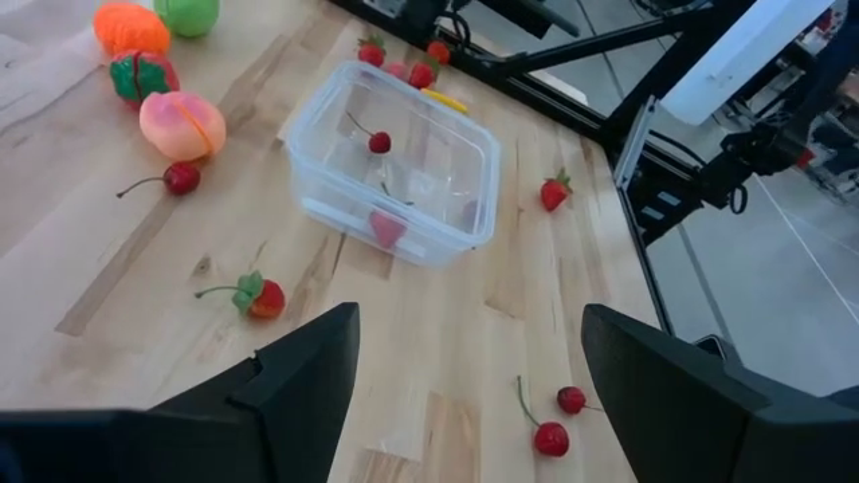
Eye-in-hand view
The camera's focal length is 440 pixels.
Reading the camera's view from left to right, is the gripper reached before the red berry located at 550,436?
yes
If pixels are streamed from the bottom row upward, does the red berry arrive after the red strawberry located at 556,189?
no
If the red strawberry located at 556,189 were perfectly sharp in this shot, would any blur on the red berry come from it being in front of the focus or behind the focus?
in front of the focus
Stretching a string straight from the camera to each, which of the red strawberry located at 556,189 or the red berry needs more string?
the red strawberry
